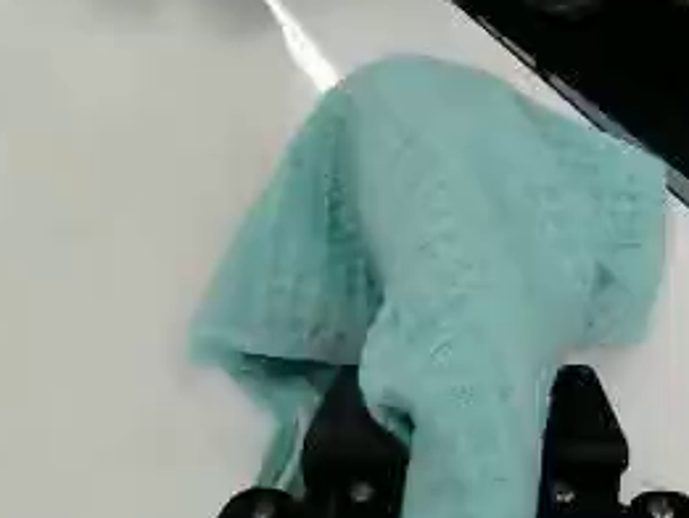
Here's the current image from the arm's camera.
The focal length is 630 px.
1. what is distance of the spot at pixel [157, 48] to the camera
31.3 centimetres
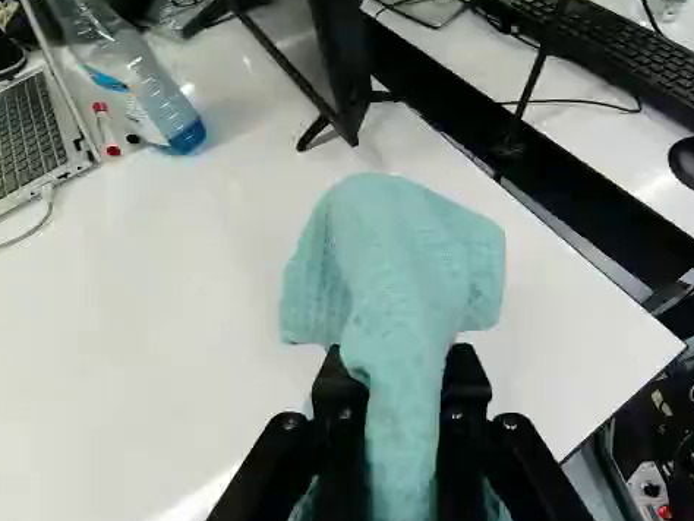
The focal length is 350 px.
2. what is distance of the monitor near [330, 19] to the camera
28.9 centimetres
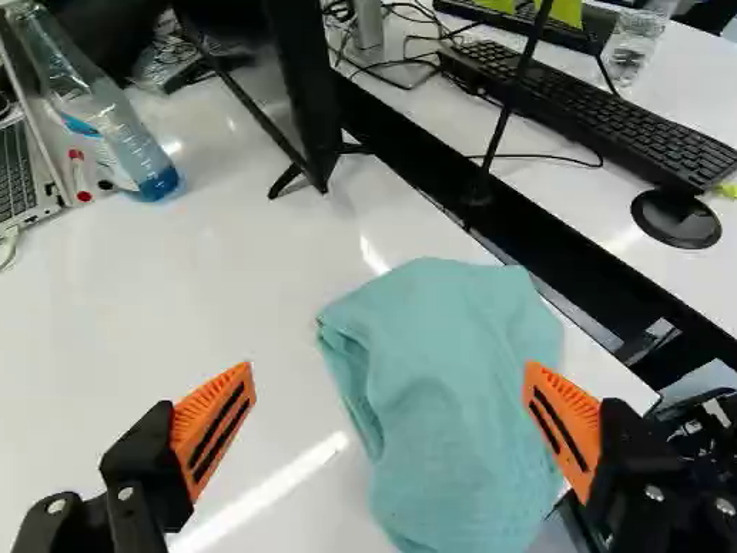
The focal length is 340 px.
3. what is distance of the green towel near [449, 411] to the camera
21.2 centimetres
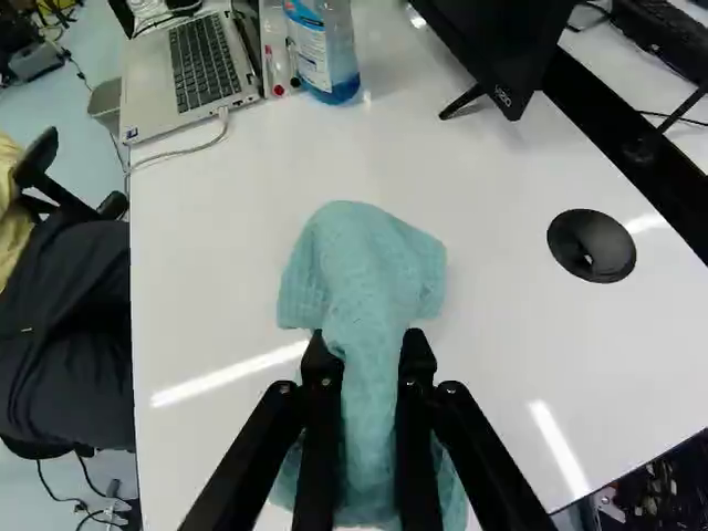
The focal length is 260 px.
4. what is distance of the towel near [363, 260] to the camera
12.7 centimetres
